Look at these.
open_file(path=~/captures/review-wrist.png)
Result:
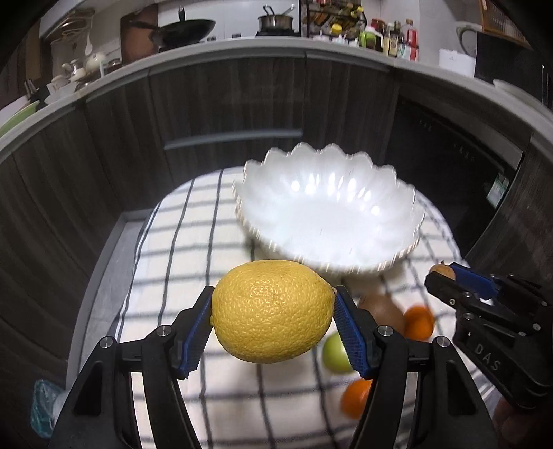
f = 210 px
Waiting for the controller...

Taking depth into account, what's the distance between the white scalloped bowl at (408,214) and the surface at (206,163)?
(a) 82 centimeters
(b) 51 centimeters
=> a
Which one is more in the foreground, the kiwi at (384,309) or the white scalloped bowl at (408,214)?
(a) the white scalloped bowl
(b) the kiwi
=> b
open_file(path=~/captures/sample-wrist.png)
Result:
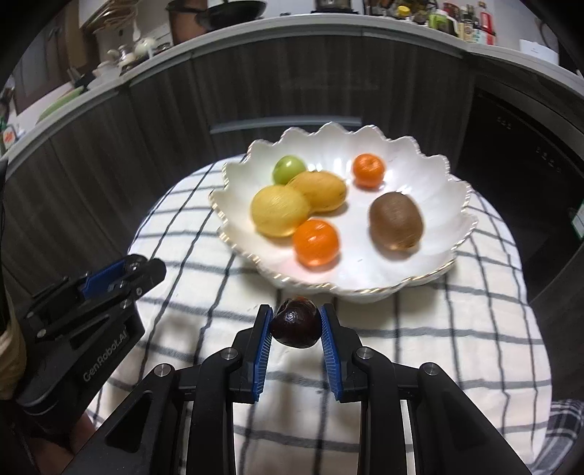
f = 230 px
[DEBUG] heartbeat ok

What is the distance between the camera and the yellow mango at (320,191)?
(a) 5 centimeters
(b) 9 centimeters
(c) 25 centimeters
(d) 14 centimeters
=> c
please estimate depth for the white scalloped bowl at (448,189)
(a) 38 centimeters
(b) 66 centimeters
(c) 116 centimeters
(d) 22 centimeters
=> d
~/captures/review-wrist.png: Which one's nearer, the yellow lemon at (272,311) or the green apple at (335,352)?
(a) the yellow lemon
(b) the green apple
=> a
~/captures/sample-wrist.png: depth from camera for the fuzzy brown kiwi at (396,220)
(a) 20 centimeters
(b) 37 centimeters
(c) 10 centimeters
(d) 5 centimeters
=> a
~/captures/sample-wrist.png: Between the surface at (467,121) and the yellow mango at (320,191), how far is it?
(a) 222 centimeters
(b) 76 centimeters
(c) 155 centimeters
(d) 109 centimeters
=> b
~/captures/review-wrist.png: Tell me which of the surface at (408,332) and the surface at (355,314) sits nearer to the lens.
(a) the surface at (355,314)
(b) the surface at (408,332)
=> a
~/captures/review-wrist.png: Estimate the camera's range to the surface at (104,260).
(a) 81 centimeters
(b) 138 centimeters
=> a
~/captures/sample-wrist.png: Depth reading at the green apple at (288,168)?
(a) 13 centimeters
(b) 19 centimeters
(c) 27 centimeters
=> c
